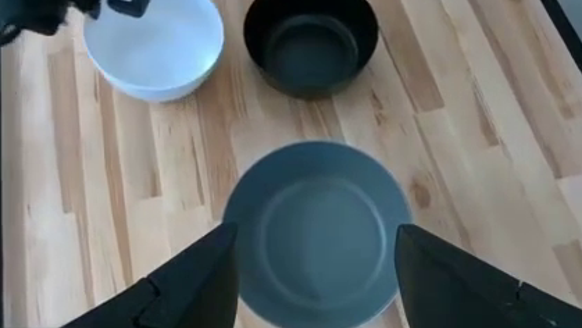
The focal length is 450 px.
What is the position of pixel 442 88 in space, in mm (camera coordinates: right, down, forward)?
(191, -96, 571)

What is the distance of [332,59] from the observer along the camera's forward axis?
1.930ft

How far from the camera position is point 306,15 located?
1.982 ft

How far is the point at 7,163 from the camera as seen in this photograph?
54.0cm

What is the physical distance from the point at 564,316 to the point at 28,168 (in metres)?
0.59

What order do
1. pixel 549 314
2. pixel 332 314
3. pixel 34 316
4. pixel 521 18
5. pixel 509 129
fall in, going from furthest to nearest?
pixel 521 18
pixel 509 129
pixel 34 316
pixel 332 314
pixel 549 314

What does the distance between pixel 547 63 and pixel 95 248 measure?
0.60 m

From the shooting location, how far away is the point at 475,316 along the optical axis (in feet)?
0.24

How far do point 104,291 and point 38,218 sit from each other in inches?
4.79

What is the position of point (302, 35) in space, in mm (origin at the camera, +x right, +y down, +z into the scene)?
(15, -172, 604)

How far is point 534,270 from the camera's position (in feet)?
1.59

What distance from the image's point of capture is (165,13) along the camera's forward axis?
0.54 meters

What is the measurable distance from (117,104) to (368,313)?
0.40 metres

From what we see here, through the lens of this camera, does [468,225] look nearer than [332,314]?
No

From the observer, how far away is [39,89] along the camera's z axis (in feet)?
1.90

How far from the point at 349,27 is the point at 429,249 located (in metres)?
0.54

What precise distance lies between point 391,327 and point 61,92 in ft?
1.61

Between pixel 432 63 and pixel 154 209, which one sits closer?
pixel 154 209

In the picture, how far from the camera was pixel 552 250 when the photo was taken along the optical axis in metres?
0.49

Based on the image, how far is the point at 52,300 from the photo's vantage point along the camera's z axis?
0.48 meters

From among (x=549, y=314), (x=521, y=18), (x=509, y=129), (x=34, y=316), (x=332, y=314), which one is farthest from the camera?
(x=521, y=18)

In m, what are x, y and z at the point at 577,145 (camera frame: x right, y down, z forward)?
(0.342, -0.022, 0.539)

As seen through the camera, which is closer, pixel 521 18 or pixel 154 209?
pixel 154 209
